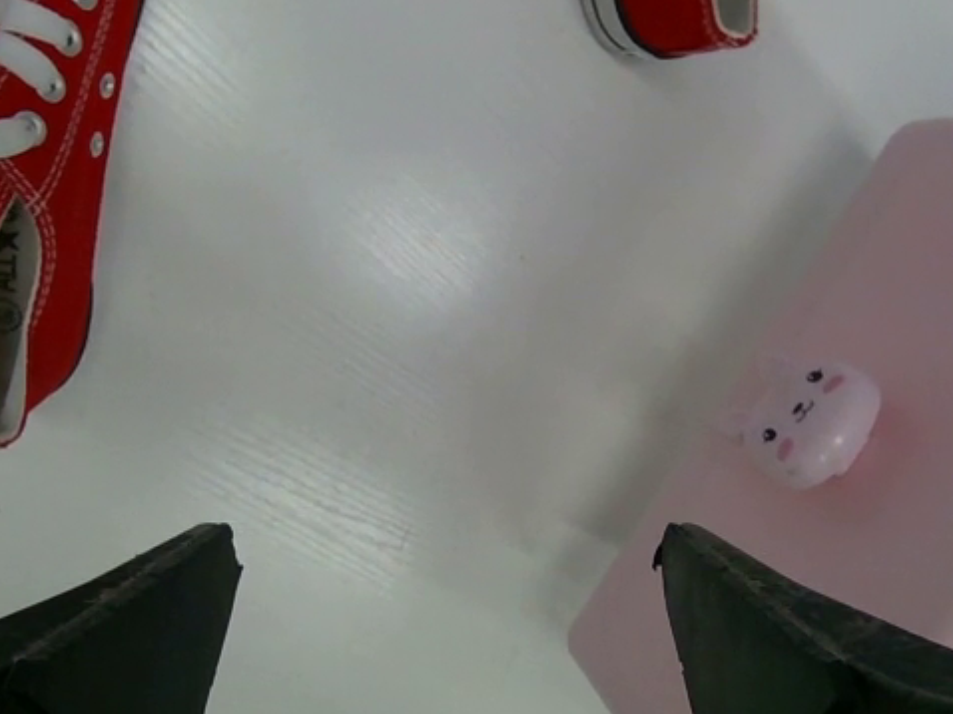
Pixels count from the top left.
aim check on the red shoe @ (660,12), tolerance 4 centimetres
Yes or no?

No

Is the pale bunny-shaped knob positioned less than 9 centimetres from the arm's fingertips? Yes or no?

No

how far ahead along the gripper direction is the red shoe @ (660,12)
[cm]

25.0

